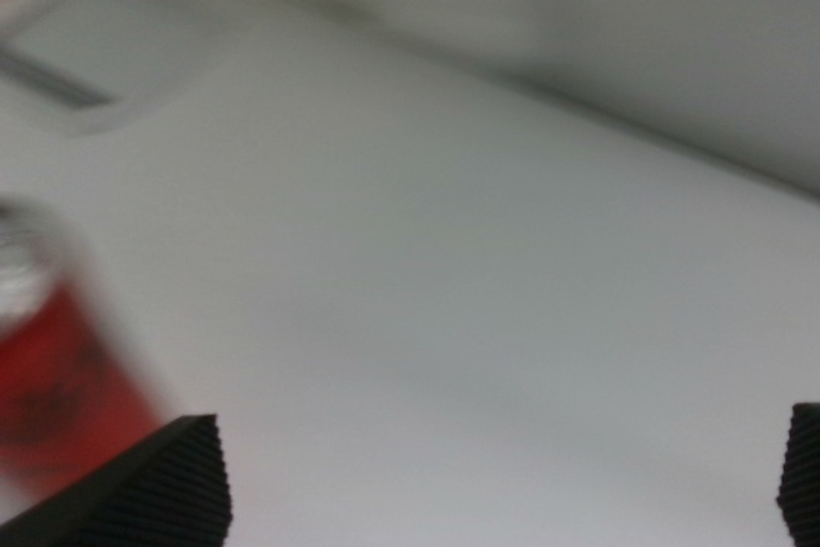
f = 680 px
How far are the gripper fingertips from the red can, in inches?
7.5
